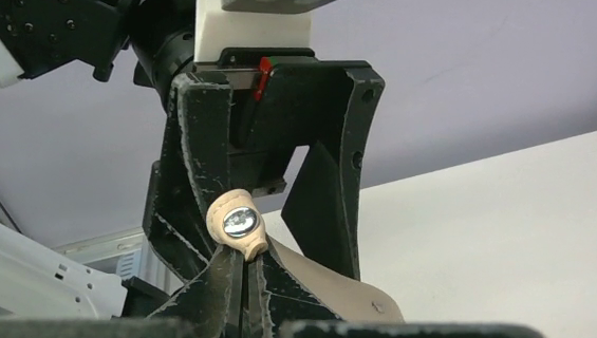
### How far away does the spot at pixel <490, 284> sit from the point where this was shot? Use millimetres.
about 561 mm

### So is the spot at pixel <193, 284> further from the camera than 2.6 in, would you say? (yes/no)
yes

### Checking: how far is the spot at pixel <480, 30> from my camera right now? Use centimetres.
about 68.4 cm

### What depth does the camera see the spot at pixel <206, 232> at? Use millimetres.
about 205 mm

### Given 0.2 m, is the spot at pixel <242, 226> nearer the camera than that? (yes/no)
yes

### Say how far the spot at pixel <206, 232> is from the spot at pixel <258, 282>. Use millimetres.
about 114 mm

